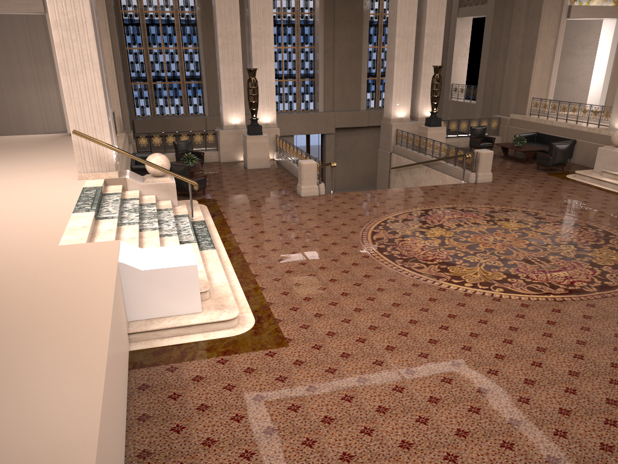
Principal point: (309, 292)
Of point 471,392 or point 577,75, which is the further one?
point 577,75

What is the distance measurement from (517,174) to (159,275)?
11.9 m

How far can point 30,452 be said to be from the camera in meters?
3.33

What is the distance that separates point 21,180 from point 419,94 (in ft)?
43.3

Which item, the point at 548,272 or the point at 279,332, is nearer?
the point at 279,332

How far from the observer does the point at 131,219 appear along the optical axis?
8.88 meters

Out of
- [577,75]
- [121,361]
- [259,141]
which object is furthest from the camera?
[577,75]

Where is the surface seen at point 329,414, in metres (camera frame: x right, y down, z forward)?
(0.20, 1.19, 5.21)

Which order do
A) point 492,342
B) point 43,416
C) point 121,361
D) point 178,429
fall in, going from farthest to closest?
point 492,342
point 121,361
point 178,429
point 43,416

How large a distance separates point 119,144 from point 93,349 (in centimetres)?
1048

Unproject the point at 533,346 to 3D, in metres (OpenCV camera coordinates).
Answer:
(2.70, 0.64, 6.38)

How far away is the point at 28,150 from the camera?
13.6 meters

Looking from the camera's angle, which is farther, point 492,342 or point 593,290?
point 593,290

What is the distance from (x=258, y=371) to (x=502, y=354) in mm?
2844

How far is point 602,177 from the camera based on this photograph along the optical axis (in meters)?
14.0

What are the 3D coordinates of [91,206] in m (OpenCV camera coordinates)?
(-3.53, -1.41, 8.63)

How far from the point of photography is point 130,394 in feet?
18.2

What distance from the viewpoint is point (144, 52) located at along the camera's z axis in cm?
2195

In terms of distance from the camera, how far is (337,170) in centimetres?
2593

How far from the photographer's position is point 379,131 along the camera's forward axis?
25733 mm

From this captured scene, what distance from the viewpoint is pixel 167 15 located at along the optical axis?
71.0 ft

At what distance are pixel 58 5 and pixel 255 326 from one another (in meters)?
6.92

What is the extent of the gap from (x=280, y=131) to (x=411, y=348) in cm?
1927
